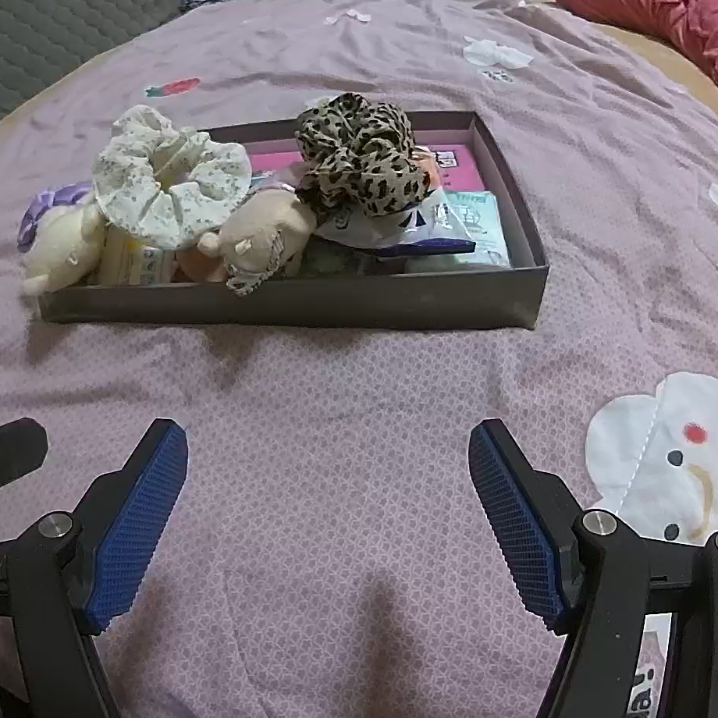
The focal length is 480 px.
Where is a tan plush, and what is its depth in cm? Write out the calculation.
Position in the image: (261, 241)
Endpoints: (227, 275), (306, 205)
Size in the image = √((306 - 227)² + (275 - 205)²) = 106 px
Physical size ≈ 4.8 cm
Depth = focal length · physical size / size in the image = 480 · 4.8 / 106 = 21.7 cm
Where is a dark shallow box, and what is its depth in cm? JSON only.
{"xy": [294, 302], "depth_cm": 23.8}
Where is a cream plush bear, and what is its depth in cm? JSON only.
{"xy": [63, 249], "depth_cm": 22.6}
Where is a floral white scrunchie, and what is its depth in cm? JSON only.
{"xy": [169, 178], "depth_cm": 25.9}
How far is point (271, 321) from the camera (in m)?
0.247
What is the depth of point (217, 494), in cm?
19.2
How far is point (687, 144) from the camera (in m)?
0.368
